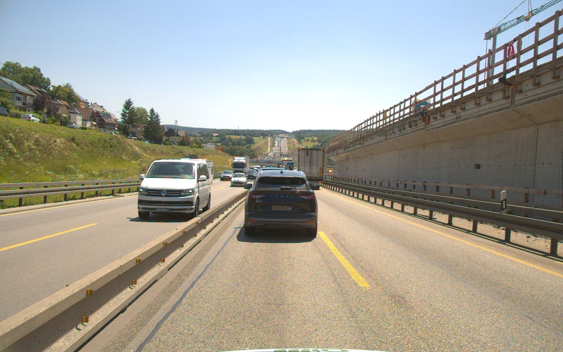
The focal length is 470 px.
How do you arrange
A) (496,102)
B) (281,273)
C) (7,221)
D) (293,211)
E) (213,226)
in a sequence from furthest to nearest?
(496,102), (7,221), (213,226), (293,211), (281,273)

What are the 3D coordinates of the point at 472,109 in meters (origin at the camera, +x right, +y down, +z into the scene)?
(8.21, -2.68, 20.87)

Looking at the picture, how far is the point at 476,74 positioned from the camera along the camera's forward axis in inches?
794

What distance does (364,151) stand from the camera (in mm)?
48649

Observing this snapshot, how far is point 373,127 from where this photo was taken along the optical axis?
41776mm

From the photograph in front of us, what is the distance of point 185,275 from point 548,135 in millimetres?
14699

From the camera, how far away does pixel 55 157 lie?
2113 inches

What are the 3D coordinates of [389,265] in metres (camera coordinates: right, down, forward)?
(1.78, 1.50, 8.13)

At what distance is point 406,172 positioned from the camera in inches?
1383

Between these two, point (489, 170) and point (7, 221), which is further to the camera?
point (489, 170)

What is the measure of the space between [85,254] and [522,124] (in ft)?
53.2

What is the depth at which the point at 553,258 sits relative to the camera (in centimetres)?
920

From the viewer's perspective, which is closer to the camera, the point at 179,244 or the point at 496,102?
the point at 179,244

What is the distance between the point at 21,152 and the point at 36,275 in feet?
139

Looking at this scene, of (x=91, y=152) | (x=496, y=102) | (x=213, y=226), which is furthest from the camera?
(x=91, y=152)

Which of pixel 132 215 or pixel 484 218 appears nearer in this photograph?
pixel 484 218

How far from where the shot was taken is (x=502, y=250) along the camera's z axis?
10109 millimetres

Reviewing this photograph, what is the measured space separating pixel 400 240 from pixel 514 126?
34.1 ft

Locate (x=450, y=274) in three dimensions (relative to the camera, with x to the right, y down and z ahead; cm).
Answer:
(261, 153, 750)

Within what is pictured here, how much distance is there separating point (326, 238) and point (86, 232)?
6.01 metres

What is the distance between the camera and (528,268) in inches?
328

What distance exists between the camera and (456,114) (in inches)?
891

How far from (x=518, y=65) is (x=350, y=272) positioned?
12717 millimetres
